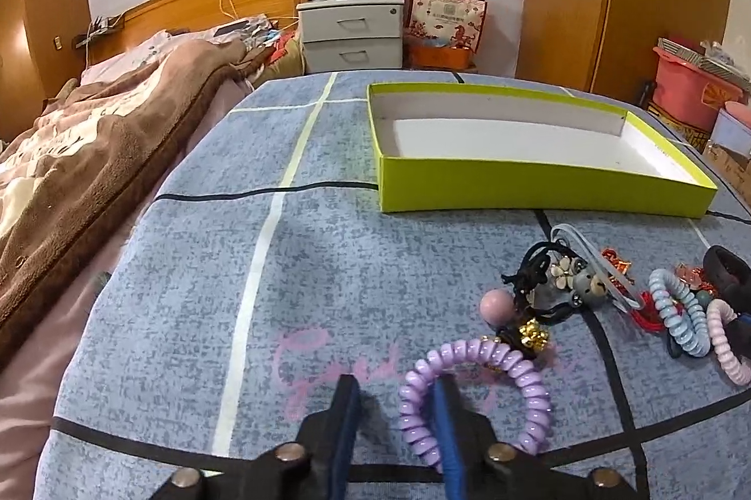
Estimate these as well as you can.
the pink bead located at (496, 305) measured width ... 0.6 inches
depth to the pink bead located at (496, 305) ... 5.5 inches
